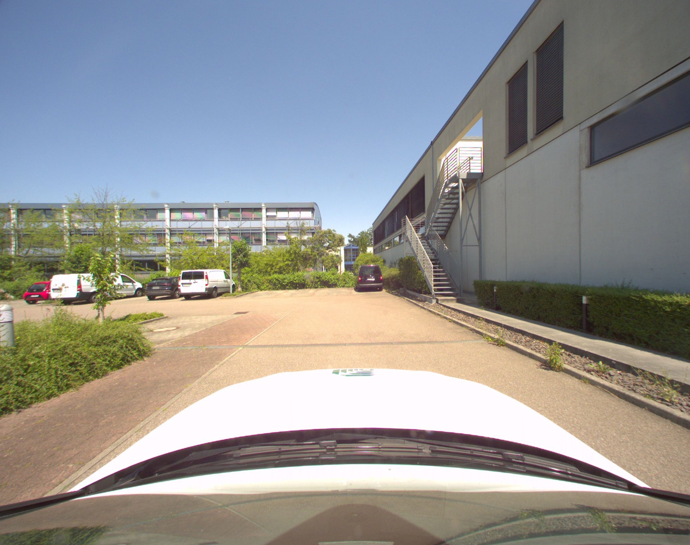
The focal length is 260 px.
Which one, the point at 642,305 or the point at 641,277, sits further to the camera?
the point at 641,277

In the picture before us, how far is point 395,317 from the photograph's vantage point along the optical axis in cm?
845

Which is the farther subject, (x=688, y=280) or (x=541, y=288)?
(x=541, y=288)

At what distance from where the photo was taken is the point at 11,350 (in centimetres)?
339

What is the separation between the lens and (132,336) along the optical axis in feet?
16.0

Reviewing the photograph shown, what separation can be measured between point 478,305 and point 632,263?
159 inches

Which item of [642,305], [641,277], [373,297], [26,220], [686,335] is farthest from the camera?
[26,220]

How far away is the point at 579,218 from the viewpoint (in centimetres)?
648

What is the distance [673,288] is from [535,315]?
2280 millimetres

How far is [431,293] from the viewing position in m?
12.2

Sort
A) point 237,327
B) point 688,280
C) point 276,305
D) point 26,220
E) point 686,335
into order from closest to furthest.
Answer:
point 686,335 < point 688,280 < point 237,327 < point 276,305 < point 26,220

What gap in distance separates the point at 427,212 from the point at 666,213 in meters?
10.1

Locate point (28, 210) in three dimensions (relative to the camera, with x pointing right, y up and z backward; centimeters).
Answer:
(-3946, 731, -3170)

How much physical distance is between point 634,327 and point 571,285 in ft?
5.05

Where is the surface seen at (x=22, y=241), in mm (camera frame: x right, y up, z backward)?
(-35082, 3076, -27663)

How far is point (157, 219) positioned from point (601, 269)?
132 feet

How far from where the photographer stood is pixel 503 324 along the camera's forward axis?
19.9 ft

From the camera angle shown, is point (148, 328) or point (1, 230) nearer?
point (148, 328)

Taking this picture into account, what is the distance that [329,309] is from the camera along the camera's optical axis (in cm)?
1066

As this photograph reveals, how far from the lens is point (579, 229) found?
6.49 meters

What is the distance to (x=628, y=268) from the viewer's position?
5.42 meters

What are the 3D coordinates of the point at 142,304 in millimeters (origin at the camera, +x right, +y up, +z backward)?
(-12452, -1953, -15492)

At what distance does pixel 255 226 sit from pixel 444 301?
28455 mm
